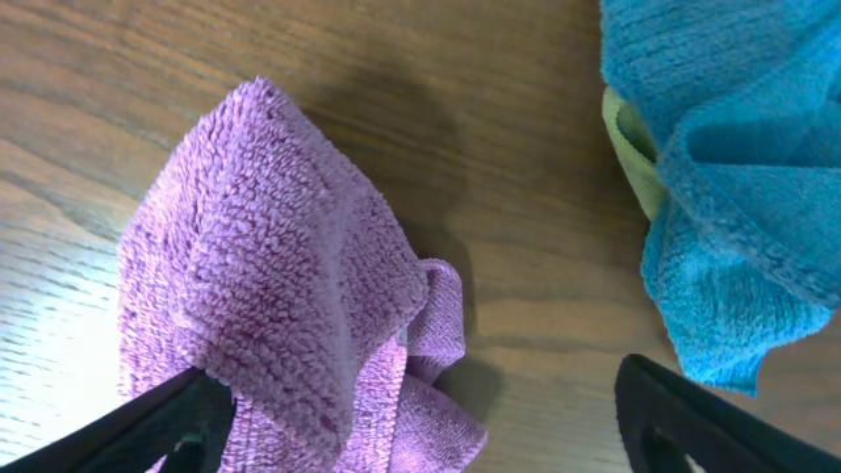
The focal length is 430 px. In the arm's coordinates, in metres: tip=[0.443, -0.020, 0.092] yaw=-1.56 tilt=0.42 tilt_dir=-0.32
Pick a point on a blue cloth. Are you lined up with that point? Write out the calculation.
Blue cloth: pixel (723, 66)
Spot straight below the gripper: (393, 326)
Error right in the picture ≈ 0.123 m
Error up in the picture ≈ 0.096 m
Picture right, in the arm's axes = (cos(yaw), sin(yaw)) = (cos(-1.56), sin(-1.56)) = (0.011, -1.000)
Picture up, in the arm's axes = (-sin(yaw), cos(yaw)) = (1.000, 0.011)
Move = error right × picture right + error up × picture up = 0.123 × (0.011, -1.000) + 0.096 × (1.000, 0.011) = (0.097, -0.122) m
Goal = tip + move = (0.443, -0.020) + (0.097, -0.122) = (0.540, -0.142) m
Distance to move = √(0.097² + (-0.122)²) = 0.156 m
Lined up (within 0.02 m)? 0.156 ≥ 0.02, so no
